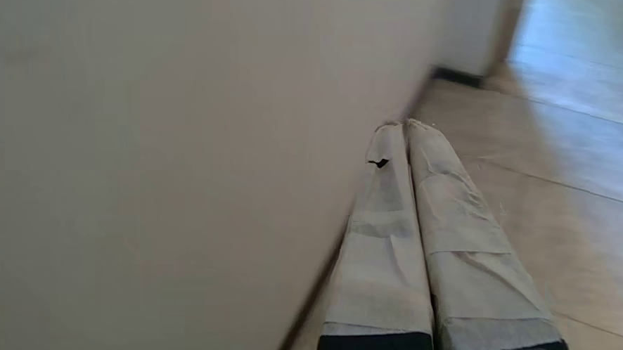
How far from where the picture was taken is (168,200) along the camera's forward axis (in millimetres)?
444

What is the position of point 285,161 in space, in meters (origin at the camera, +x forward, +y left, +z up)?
(0.661, 0.034, 0.019)

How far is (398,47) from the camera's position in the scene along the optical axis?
1.044 metres

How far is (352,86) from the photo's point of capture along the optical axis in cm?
82.7

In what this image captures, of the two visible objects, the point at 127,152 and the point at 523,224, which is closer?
the point at 127,152

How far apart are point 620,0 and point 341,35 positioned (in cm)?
206.4

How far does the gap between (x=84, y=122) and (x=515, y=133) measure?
1291 mm

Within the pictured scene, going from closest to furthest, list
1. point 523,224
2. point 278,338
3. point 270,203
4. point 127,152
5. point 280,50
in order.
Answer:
point 127,152 → point 280,50 → point 270,203 → point 278,338 → point 523,224

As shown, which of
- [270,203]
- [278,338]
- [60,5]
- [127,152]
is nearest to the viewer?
[60,5]

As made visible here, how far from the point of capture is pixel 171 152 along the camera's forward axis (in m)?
0.426

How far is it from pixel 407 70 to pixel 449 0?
387 millimetres

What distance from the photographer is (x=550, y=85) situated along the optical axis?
5.020ft

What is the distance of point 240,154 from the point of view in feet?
1.769

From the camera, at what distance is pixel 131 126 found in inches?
14.68

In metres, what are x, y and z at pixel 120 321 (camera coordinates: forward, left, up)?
(0.436, 0.168, -0.131)

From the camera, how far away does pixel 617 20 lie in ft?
6.184

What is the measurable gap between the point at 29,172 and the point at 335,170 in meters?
0.616

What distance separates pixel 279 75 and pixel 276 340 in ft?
1.727

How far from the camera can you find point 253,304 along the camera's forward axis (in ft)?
2.320

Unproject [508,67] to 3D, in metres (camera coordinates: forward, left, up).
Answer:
(1.618, -0.735, 0.399)

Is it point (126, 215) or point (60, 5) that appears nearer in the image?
point (60, 5)

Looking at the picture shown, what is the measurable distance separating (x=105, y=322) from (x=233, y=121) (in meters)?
0.222

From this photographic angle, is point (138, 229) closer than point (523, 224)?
Yes
